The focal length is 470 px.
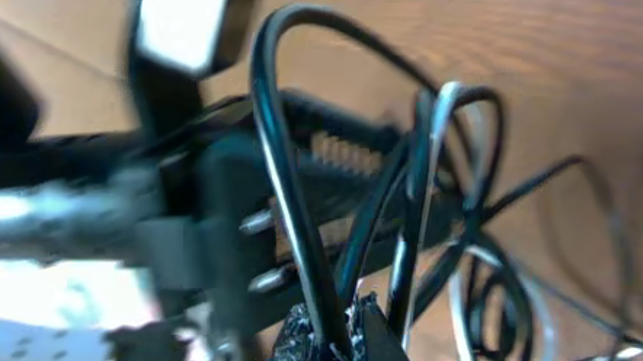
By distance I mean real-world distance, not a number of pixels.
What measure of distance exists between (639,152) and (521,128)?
3.78 inches

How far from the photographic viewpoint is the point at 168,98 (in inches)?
6.51

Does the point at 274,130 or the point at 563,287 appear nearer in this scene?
the point at 274,130

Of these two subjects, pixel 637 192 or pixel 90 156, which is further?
pixel 637 192

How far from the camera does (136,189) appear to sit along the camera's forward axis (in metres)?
0.164

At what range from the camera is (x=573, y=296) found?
0.913 feet

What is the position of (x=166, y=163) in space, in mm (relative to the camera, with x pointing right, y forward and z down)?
(-53, 160, -6)

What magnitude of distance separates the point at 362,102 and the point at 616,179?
14.37 inches

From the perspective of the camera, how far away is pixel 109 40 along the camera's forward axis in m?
0.836

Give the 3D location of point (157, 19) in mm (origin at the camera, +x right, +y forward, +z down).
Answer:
(-53, 150, -52)

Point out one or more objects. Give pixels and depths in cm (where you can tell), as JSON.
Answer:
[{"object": "desk", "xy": [614, 34], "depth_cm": 33.6}, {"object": "cables", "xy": [280, 134]}]

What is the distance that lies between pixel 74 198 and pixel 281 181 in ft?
0.408

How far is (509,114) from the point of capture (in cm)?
38.7

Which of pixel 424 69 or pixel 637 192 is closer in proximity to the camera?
pixel 637 192

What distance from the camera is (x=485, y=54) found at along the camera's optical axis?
44.9cm

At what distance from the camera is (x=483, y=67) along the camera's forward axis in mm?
440

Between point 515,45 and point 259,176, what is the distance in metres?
0.350

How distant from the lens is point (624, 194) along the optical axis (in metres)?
0.280
